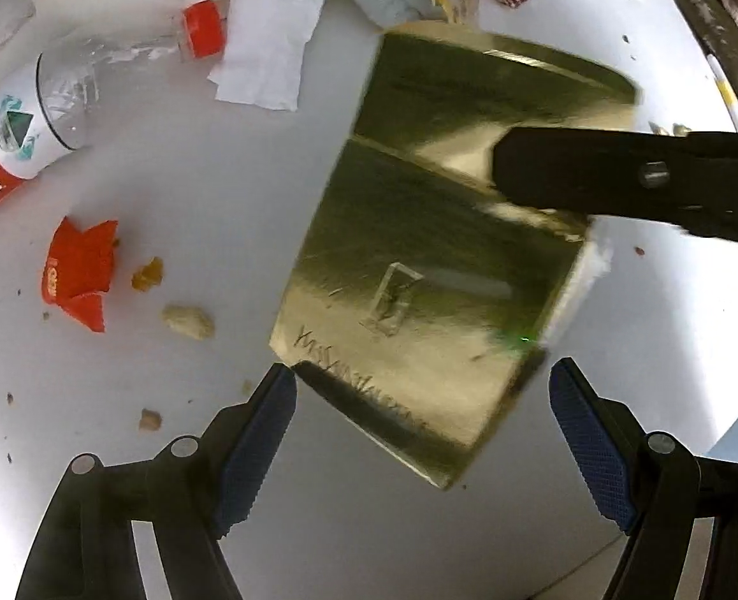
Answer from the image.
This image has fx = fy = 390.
Would you say pixel (571, 29) or pixel (120, 113) is farther from the camera?
Answer: Pixel (571, 29)
Find the distance between pixel (737, 391) and pixel (661, 400). Roughly is fine. Say it as you would aloud.
Answer: Five inches
Report the depth value at pixel (665, 379). Roughly is fine. Say it as you would aloud.
Answer: Eight inches
What depth does the camera see pixel (661, 400) at? Roughly is fine. Say it as you would aloud.
Answer: Eight inches
Report the depth value at pixel (289, 157). Roughly is fine. Say it as you would aloud.
Answer: Seven inches
Report the depth value at pixel (737, 391). Roughly is fine. Say it as you would aloud.
Answer: Eight inches
Judge whether pixel (688, 126) lies more than 4 inches away from the camera.
Answer: Yes
